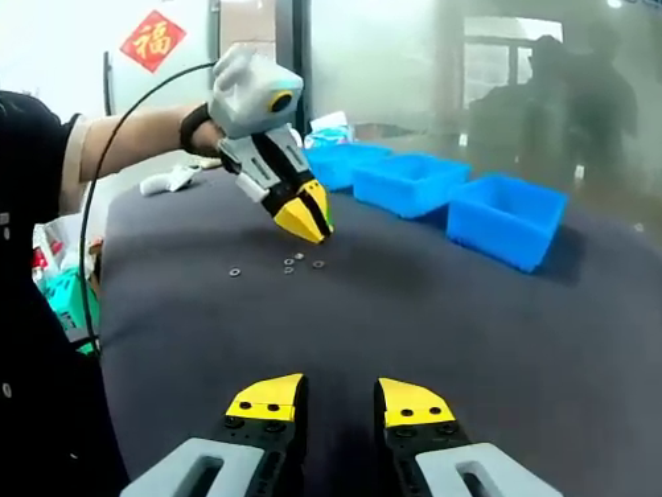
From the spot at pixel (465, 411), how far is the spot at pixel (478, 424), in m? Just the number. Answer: 0.011
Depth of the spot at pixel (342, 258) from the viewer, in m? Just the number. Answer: 0.266
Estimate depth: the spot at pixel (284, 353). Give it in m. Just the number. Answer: 0.167
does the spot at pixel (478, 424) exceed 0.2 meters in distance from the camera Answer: no
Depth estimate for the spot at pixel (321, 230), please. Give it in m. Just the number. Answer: 0.272
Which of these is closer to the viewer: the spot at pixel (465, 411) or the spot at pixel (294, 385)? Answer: spot at pixel (294, 385)
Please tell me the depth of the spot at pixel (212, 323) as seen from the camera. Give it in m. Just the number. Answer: 0.191
